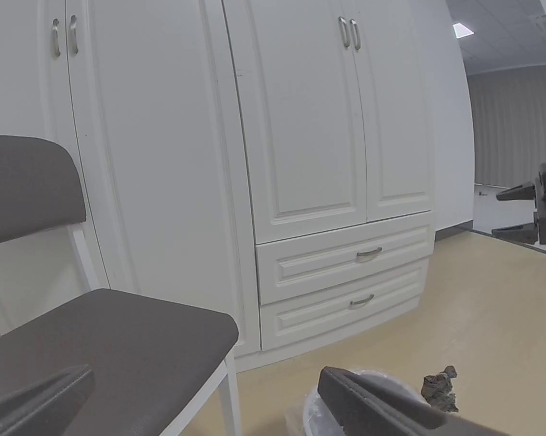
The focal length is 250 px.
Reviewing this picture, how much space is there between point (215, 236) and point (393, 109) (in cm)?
73.6

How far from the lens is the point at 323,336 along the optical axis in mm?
861

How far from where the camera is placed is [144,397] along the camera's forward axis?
184 millimetres

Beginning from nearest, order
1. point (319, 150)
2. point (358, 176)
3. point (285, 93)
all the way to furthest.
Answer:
1. point (285, 93)
2. point (319, 150)
3. point (358, 176)

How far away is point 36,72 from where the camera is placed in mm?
374

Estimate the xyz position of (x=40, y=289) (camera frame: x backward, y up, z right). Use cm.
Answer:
(-43.4, -17.4, -58.1)

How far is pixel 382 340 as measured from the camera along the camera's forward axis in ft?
2.908

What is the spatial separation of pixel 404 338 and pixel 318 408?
25.99 inches

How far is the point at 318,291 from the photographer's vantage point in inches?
31.23

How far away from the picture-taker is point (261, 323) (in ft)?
2.393

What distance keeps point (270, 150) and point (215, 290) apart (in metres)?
0.405

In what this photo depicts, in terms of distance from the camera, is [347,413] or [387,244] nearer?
[347,413]

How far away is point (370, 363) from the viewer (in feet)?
2.537

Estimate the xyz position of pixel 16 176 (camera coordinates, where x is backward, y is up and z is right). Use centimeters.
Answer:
(-30.4, 9.7, -46.5)

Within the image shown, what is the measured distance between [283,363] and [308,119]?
0.786 m

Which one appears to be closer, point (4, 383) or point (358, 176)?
point (4, 383)

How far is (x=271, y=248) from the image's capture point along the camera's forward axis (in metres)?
0.689

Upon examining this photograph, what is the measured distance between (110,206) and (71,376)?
0.549m

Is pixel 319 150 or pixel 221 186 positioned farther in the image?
pixel 319 150

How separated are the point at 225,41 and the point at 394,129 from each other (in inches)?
23.97

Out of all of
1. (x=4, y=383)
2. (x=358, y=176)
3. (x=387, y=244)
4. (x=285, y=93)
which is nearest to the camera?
(x=4, y=383)

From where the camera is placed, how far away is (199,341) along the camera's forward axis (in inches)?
11.26

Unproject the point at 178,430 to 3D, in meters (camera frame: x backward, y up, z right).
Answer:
(-0.215, -0.253, -0.098)
